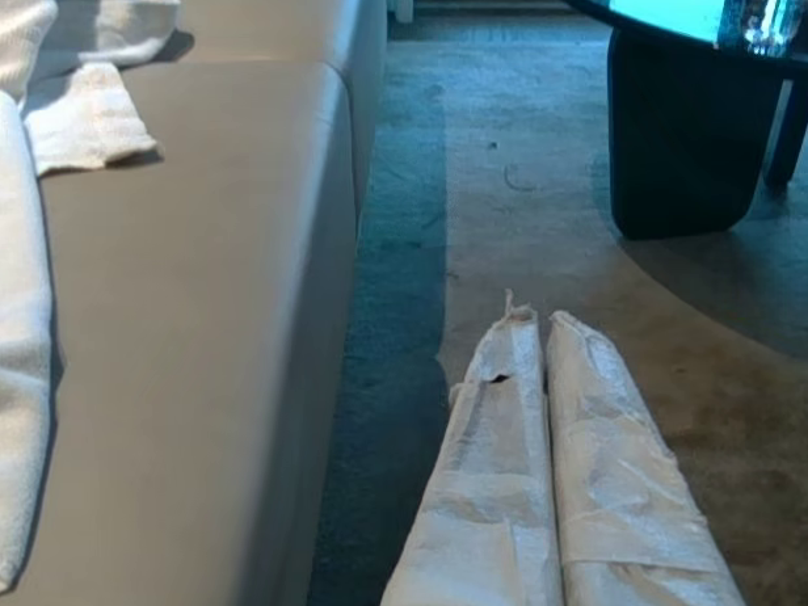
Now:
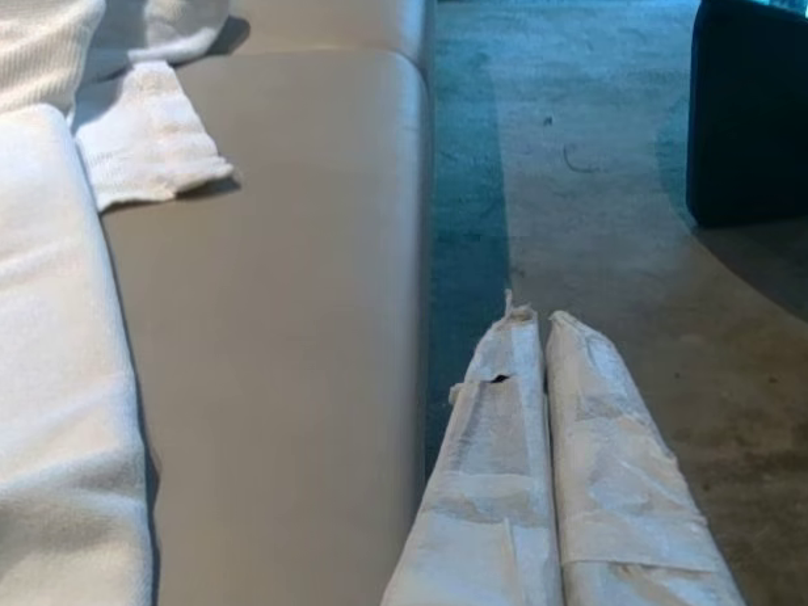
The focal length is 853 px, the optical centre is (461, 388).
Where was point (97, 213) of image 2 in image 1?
[35, 175]
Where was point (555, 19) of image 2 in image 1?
[507, 55]
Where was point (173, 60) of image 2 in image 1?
[120, 63]
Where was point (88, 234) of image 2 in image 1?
[24, 189]
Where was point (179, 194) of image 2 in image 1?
[108, 163]
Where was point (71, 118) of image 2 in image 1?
[22, 105]
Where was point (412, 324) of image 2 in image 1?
[296, 266]
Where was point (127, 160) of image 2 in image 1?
[67, 138]
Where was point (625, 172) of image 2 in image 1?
[560, 190]
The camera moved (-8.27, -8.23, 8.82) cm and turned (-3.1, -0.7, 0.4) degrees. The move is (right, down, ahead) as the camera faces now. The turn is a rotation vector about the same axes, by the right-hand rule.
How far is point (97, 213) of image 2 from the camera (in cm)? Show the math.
Match in image 1: (35, 175)
Lens distortion: small
Without the rotation = (35, 175) rotated by (3.1, 0.7, -0.4) degrees = (40, 130)
Shift in y = 130 - 213 = -83 px
Pixels from centre = 130 - 388 = -258 px
Depth = (focal length · move down - pixels from centre · move ahead) / shift = (853 · (-8.23) - (-258) · 8.82) / (-83) = (-7020.19 - (-2275.56)) / (-83) = -4744.63 / (-83) = 57.2 cm
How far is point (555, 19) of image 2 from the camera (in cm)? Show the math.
Match in image 1: (507, 55)
Lens distortion: small
Without the rotation = (507, 55) rotated by (3.1, 0.7, -0.4) degrees = (516, 0)
Shift in x = 516 - 555 = -39 px
Pixels from centre = 516 - 461 = 55 px
Depth = (focal length · move right - pixels from centre · move ahead) / shift = (853 · (-8.27) - 55 · 8.82) / (-39) = (-7054.31 - 485.1) / (-39) = -7539.41 / (-39) = 193.3 cm
